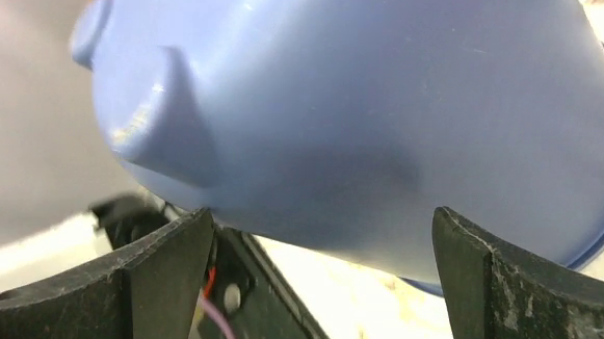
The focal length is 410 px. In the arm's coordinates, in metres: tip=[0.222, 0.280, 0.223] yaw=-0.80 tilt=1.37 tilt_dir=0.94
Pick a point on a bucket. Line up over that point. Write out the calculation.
Bucket: at (319, 77)
Going straight down, the gripper lands at: (319, 217)
Offset right in the image: about 0.035 m
Offset up in the image: about 0.023 m
Image right, in the arm's axes = (cos(yaw), sin(yaw)) = (cos(-0.80), sin(-0.80)) = (0.697, -0.717)
Image up, in the arm's axes = (-sin(yaw), cos(yaw)) = (0.717, 0.697)
Move = offset right * image right + offset up * image up = 0.035 * (0.697, -0.717) + 0.023 * (0.717, 0.697) = (0.041, -0.009) m
Target = tip + move = (0.222, 0.280) + (0.041, -0.009) = (0.263, 0.271) m
Length of the move = sqrt(0.041^2 + (-0.009)^2) = 0.042 m
Lined up already (within 0.02 m)? 0.042 >= 0.02, so no
